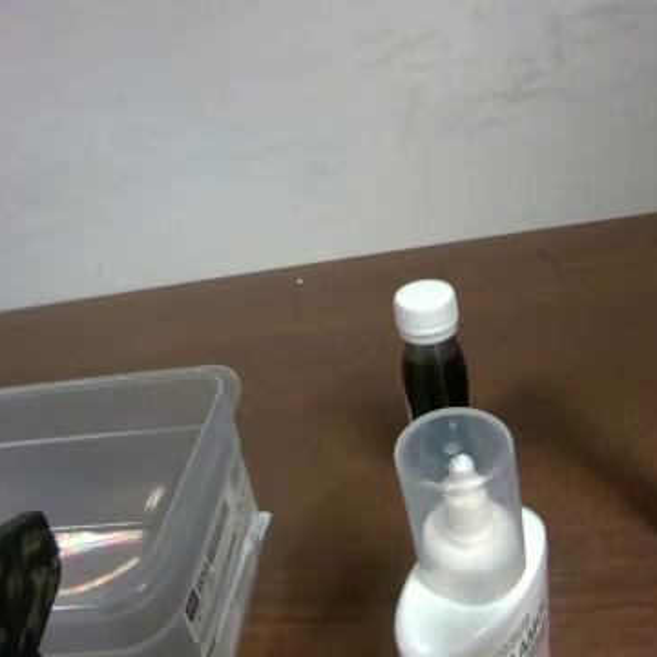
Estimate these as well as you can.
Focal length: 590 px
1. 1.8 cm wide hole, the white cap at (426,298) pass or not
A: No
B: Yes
A
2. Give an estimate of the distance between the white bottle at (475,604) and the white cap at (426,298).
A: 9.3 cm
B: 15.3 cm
B
